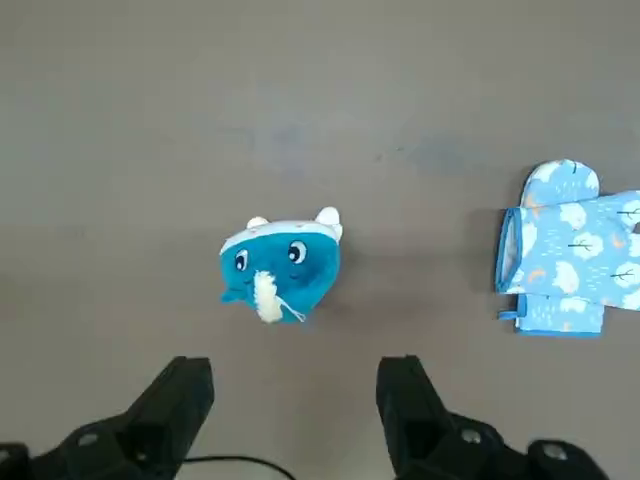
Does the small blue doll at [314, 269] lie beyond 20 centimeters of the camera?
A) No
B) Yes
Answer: B
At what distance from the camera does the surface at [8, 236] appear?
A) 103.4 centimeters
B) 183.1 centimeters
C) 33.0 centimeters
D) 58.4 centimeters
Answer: D
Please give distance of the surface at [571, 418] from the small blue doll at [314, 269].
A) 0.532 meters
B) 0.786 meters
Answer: A
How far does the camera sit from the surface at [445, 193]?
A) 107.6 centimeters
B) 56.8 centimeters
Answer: B
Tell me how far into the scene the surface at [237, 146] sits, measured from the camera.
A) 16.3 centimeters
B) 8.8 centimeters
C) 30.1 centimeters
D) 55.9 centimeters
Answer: D
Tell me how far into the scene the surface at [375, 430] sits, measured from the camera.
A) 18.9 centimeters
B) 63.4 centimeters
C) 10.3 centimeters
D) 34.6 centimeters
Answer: B
